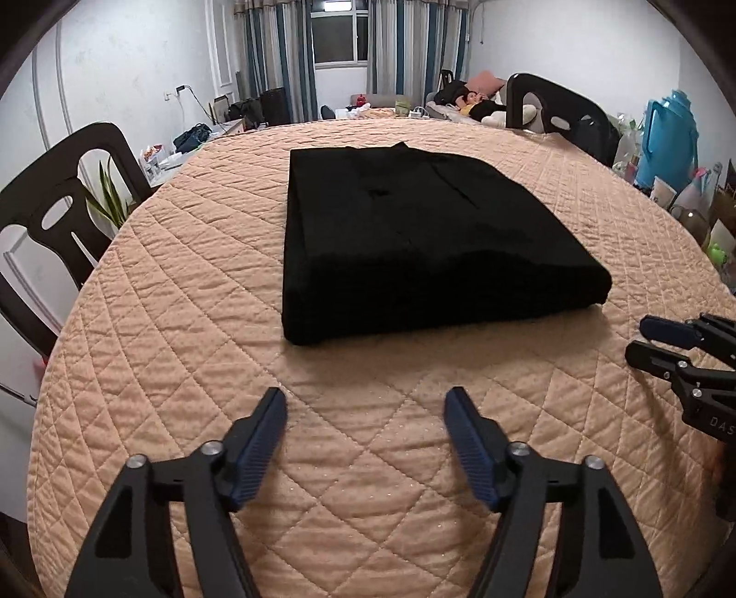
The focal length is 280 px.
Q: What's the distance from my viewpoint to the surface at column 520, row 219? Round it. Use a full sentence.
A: In this image, the depth of the surface at column 520, row 219 is roughly 0.16m.
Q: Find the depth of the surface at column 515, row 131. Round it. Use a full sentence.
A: The camera sees the surface at column 515, row 131 at a depth of 0.49m.
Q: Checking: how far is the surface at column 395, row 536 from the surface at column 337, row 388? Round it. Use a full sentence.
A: The surface at column 337, row 388 lies at a distance from the surface at column 395, row 536 of about 0.07m.
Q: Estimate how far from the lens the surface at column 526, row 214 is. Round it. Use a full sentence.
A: The image puts the surface at column 526, row 214 at a depth of 0.17m.
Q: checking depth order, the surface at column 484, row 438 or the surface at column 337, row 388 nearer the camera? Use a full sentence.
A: Comparing the surface at column 484, row 438 and the surface at column 337, row 388, the smaller distance from the camera belongs to the surface at column 484, row 438.
